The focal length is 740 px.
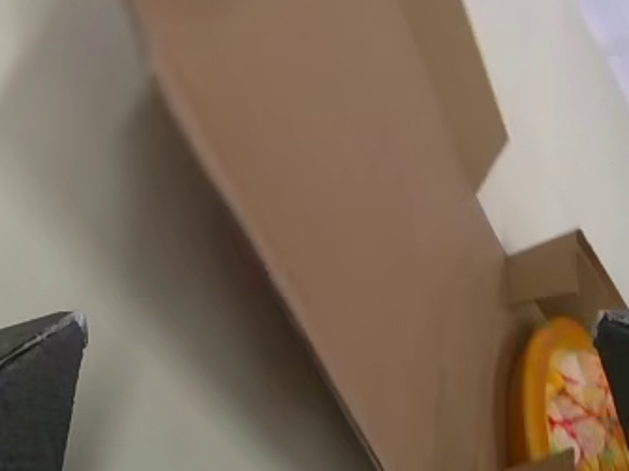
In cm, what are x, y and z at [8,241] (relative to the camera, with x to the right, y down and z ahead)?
(-6.0, 0.1, 14.2)

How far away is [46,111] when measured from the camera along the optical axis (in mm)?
160

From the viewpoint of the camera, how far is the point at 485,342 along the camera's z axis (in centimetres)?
31.6

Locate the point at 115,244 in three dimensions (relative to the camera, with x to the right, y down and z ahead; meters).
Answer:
(-0.044, 0.002, 0.162)

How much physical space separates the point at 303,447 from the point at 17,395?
12.9cm

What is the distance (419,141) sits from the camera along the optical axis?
0.999 ft

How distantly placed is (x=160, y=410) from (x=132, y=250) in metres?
0.036

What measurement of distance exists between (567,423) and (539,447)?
2.5cm

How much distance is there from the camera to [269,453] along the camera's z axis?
181mm

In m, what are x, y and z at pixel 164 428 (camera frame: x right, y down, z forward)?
(-0.032, 0.041, 0.156)

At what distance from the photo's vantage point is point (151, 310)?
0.164m

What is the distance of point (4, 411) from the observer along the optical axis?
7.0 cm

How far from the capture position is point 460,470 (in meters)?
0.261

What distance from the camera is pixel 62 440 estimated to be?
8.9 cm

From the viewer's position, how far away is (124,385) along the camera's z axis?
15.2 centimetres
